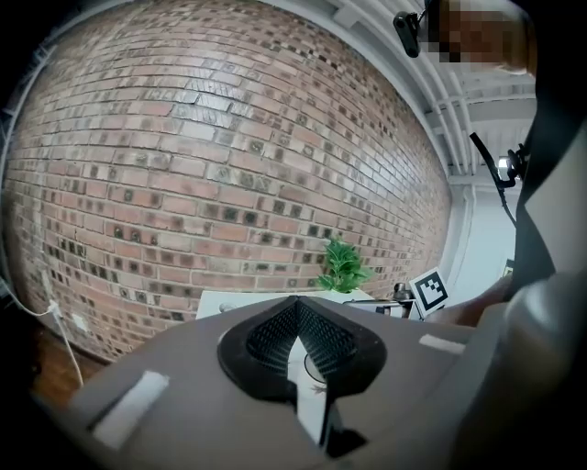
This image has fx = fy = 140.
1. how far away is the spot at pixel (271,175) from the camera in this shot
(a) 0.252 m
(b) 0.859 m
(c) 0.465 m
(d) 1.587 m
(c)
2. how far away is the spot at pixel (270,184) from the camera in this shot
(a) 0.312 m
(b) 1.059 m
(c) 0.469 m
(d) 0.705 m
(c)
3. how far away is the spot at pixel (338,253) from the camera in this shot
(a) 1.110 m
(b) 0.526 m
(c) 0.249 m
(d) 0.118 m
(b)
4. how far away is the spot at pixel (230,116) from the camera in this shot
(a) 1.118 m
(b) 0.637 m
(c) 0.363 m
(c)
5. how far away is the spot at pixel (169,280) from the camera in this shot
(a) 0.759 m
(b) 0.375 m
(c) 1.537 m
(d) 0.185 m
(b)
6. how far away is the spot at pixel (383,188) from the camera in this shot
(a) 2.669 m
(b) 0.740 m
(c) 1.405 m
(b)
